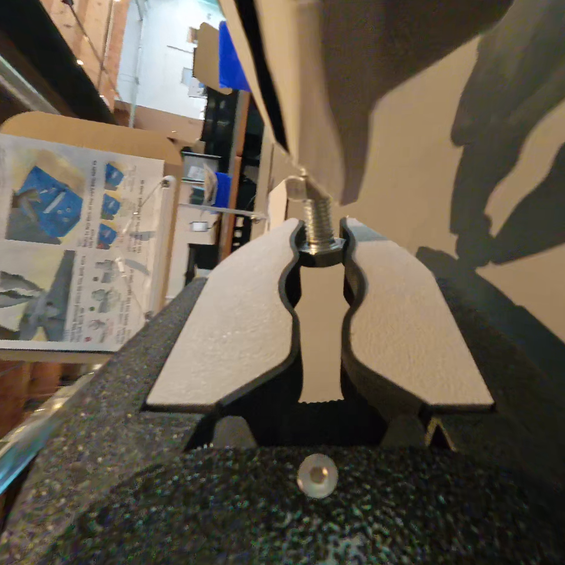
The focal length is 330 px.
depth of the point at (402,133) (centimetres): 16.5
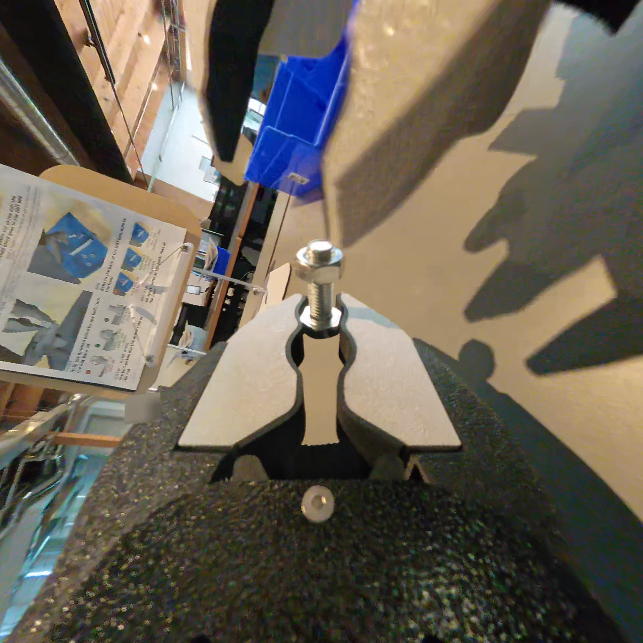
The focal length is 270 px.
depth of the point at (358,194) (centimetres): 6.2
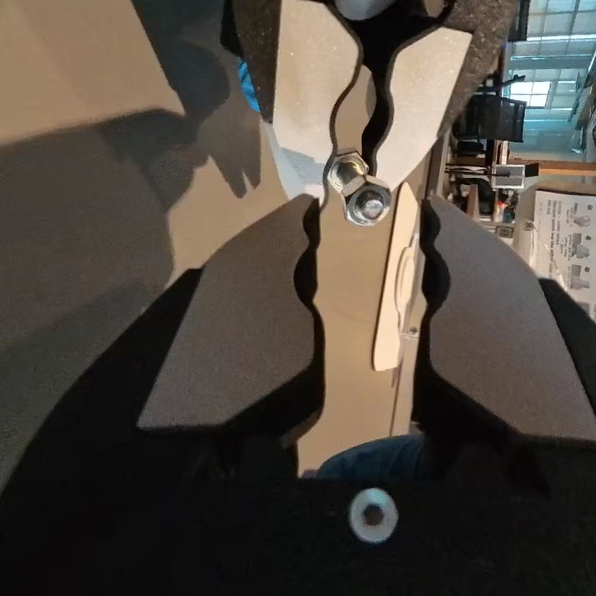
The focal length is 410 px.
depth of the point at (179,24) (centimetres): 14.6
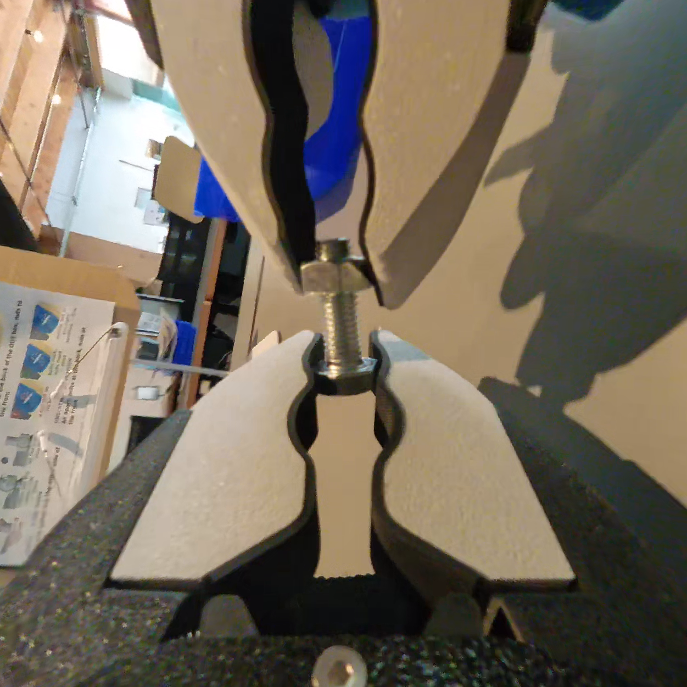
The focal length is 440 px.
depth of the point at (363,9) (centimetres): 12.4
